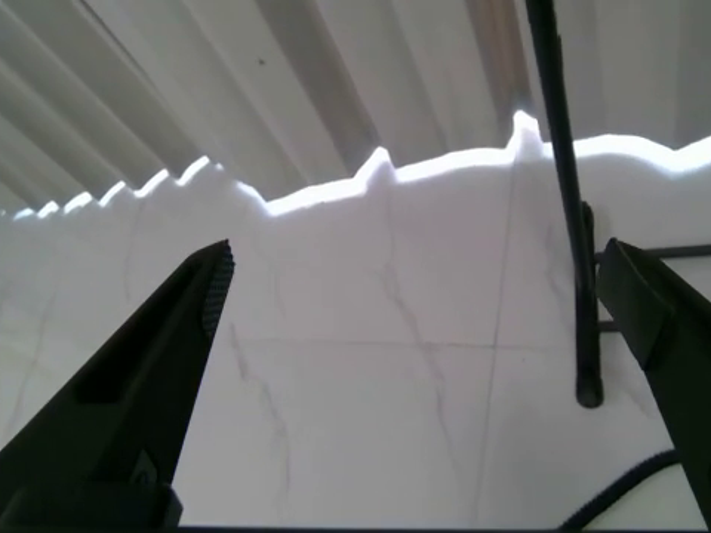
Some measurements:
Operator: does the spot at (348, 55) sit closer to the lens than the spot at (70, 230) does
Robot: Yes.
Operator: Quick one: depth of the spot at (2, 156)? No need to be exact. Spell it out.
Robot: One thousand seven hundred five millimetres.
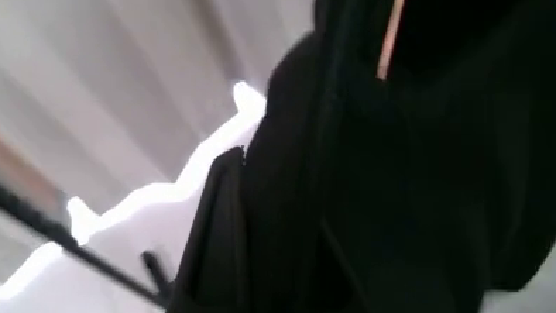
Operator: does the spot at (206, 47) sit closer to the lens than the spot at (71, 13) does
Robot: No.
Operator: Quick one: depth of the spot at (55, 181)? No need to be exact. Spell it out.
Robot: One thousand one hundred eighty-four millimetres.
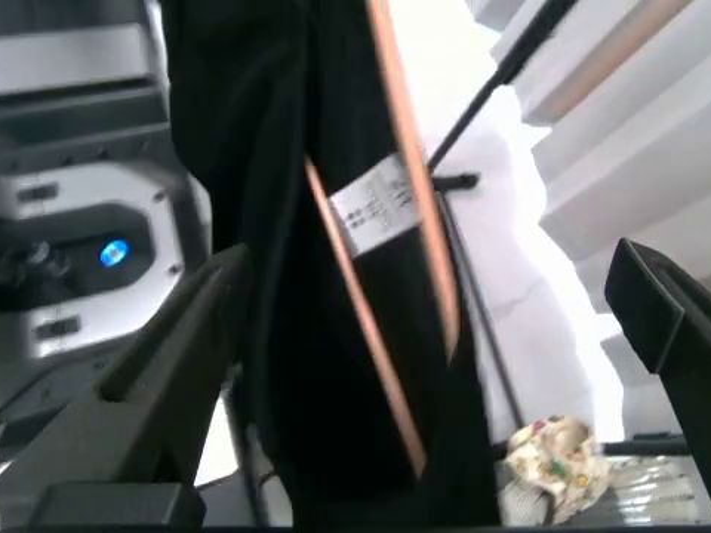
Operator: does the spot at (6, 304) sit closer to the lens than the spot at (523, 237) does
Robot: Yes.
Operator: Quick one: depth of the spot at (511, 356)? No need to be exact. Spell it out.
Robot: One thousand two hundred forty-five millimetres.
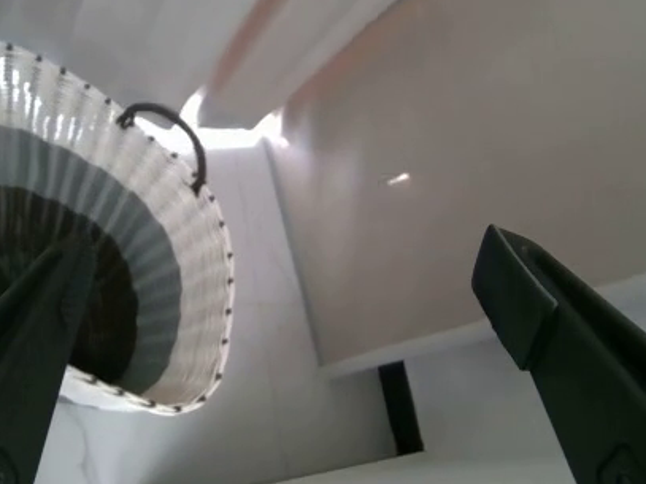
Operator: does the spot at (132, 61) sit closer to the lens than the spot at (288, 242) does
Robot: Yes.
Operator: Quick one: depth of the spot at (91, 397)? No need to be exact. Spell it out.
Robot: Five hundred sixty-three millimetres.
